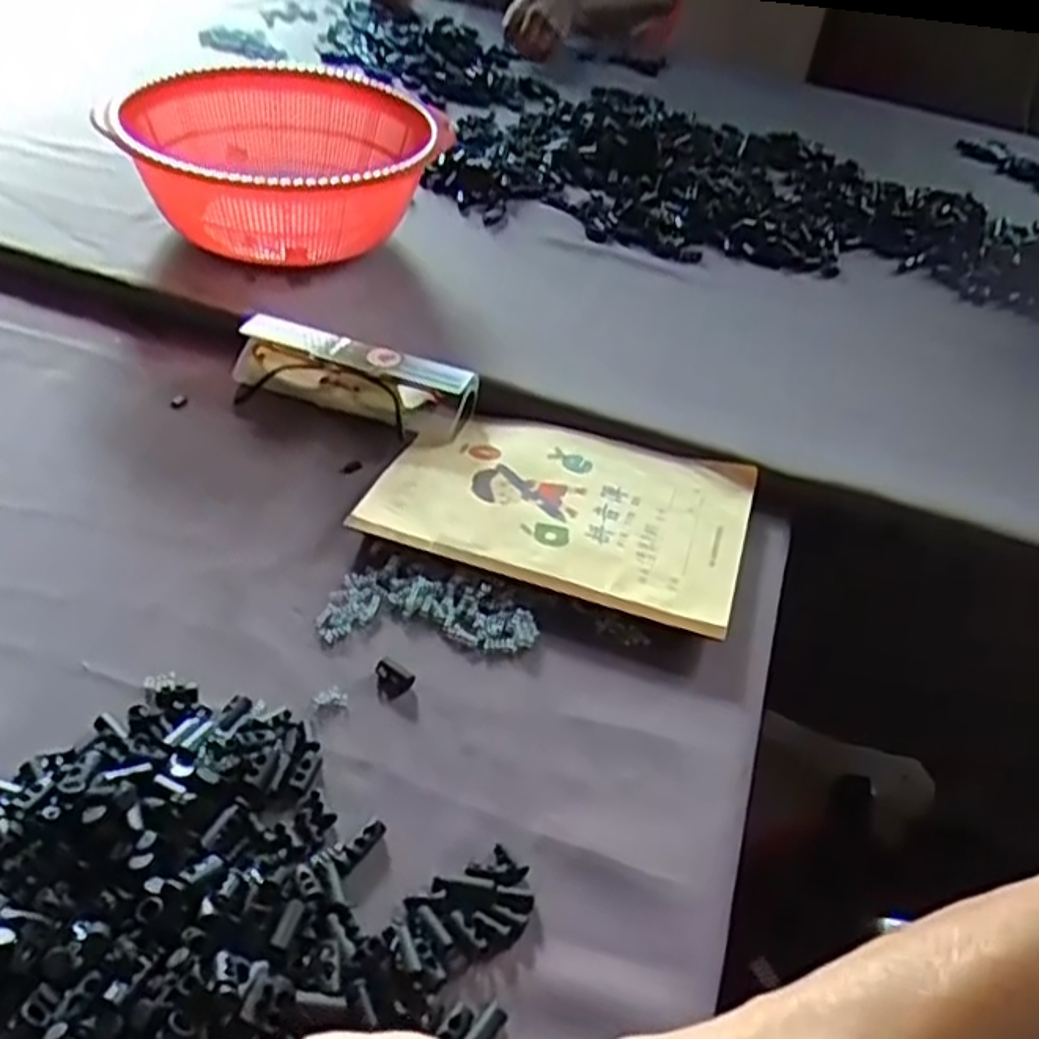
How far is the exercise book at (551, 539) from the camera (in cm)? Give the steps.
Opposite edges: (373, 482), (742, 557)
Real size ≈ 21.5 cm
Size in pixels = √((742 - 373)² + (557 - 482)²) = 377 px
Focal length ≈ 950 px
Depth = focal length × real size / size in pixels = 950 × 21.5 / 377 = 54.2 cm
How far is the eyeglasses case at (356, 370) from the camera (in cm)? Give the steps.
Opposite edges: (237, 356), (475, 405)
Real size ≈ 15.2 cm
Size in pixels = √((475 - 237)² + (405 - 356)²) = 243 px
Depth = focal length × real size / size in pixels = 950 × 15.2 / 243 = 59.4 cm
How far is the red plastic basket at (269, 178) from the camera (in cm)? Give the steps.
Opposite edges: (99, 132), (451, 135)
Real size ≈ 26.3 cm
Size in pixels = √((451 - 99)² + (135 - 132)²) = 352 px
Depth = focal length × real size / size in pixels = 950 × 26.3 / 352 = 71.0 cm
